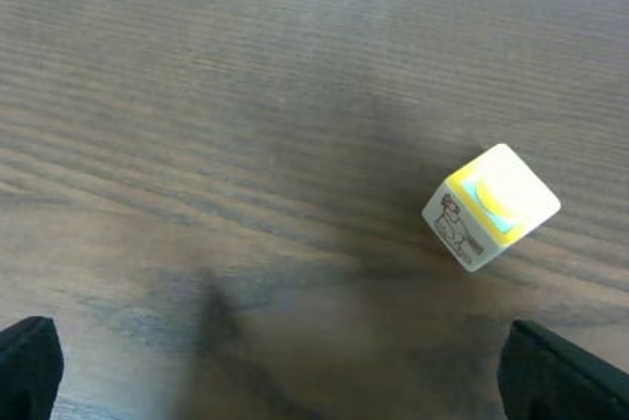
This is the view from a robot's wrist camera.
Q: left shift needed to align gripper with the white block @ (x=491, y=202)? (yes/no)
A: No.
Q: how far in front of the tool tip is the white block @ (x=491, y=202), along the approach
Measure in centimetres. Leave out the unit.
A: 7.2
